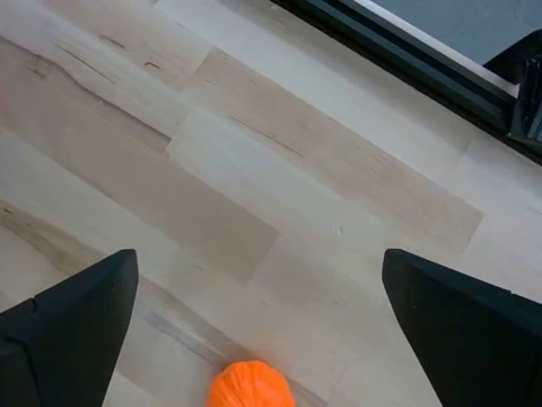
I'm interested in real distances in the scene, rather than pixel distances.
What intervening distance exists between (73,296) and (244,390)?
0.159m

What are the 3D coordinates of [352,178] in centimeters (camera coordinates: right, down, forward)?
(5.6, -1.8, 25.9)

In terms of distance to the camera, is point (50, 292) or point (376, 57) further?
point (376, 57)

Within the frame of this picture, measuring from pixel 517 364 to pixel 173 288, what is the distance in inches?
7.83

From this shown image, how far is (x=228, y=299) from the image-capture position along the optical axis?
0.238 meters

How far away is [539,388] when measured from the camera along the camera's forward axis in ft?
0.221

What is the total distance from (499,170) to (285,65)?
0.168 m

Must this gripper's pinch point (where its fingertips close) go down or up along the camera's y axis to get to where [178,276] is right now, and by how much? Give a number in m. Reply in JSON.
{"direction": "down", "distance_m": 0.030}

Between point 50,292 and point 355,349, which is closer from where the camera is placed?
point 50,292

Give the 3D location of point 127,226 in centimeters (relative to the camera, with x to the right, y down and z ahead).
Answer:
(-9.6, 1.5, 23.7)

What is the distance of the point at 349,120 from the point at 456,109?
0.251 ft

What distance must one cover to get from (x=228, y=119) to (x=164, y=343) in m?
0.155

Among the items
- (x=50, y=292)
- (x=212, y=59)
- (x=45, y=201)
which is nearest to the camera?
(x=50, y=292)

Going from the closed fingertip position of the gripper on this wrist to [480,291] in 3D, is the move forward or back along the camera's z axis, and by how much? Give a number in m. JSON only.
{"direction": "back", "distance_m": 0.026}

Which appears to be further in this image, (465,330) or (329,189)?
(329,189)

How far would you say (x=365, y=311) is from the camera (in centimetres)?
24.7

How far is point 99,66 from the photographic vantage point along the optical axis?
25.1 cm

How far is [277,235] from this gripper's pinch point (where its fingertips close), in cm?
13.8

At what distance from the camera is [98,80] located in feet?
0.817

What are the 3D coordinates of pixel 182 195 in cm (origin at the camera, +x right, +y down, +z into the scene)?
(-6.0, -0.6, 24.4)

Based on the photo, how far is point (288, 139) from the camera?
258 mm

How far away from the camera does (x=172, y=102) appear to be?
0.829 feet

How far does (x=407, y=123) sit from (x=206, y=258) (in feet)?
0.556

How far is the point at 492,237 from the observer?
0.867ft

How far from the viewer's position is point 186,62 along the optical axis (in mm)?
258

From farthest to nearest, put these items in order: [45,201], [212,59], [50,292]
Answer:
1. [212,59]
2. [45,201]
3. [50,292]

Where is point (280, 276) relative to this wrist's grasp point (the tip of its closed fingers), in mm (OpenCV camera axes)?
(5, 30, 135)
